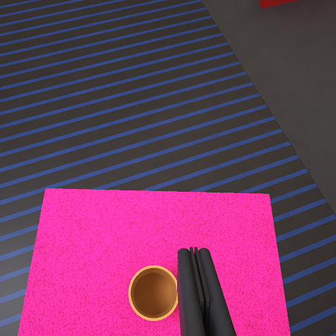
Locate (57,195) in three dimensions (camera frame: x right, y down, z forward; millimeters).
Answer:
(-191, 48, 499)

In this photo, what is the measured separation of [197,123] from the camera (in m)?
0.580

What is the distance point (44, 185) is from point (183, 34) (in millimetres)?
460

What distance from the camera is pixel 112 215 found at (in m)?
0.490

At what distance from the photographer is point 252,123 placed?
0.588 m

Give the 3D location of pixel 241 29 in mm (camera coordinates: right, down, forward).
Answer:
(405, -763, 1613)

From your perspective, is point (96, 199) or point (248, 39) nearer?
point (96, 199)

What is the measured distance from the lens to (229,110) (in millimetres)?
598

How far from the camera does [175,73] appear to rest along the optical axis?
0.630 m

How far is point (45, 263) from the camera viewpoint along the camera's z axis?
45.2 cm

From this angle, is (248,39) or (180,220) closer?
(180,220)

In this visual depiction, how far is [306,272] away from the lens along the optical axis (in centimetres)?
47.4

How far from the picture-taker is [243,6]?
5.547 ft

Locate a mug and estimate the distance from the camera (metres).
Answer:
(153, 293), 0.441 metres

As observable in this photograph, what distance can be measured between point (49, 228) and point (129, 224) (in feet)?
0.434

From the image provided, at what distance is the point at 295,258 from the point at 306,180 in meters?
0.146

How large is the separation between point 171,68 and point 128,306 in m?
0.475
